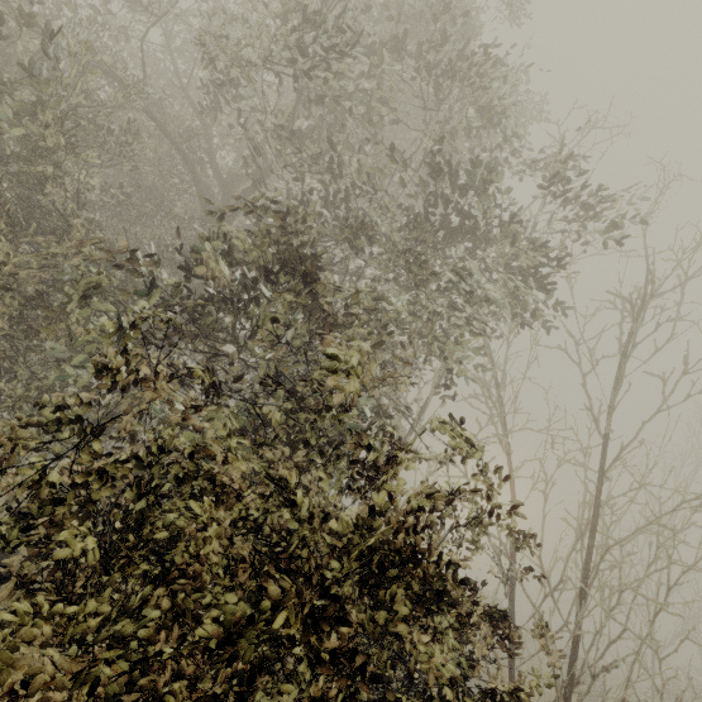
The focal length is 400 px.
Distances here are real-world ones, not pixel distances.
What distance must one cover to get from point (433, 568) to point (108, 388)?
2.10 meters

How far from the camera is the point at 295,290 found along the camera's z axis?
4.19 meters

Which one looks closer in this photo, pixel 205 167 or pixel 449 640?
pixel 449 640

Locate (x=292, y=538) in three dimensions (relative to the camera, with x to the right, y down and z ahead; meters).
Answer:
(-0.24, 0.78, 1.71)

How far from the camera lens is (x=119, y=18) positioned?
36.8 ft

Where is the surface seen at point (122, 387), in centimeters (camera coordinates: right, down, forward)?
(-130, 21, 234)

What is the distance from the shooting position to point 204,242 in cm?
464

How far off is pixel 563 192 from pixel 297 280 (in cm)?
430

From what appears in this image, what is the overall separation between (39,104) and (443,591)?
24.6ft

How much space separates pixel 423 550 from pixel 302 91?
8.43 m

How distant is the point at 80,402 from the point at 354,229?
423 centimetres

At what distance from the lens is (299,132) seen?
314 inches

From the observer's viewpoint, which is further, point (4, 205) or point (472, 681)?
point (472, 681)

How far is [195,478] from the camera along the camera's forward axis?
102 inches

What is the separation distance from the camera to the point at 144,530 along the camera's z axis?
2499mm

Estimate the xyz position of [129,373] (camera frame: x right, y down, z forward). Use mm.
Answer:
(-1381, 140, 2559)

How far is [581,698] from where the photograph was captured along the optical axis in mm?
5215

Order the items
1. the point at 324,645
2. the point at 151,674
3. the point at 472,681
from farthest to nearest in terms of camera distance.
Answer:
the point at 472,681 → the point at 151,674 → the point at 324,645

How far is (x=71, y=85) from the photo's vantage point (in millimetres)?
5507

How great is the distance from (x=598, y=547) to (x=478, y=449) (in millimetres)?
6144

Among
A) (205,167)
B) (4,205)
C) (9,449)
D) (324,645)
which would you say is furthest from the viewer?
(205,167)

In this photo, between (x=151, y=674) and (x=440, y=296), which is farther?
(x=440, y=296)

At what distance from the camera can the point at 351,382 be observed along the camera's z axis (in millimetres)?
1658
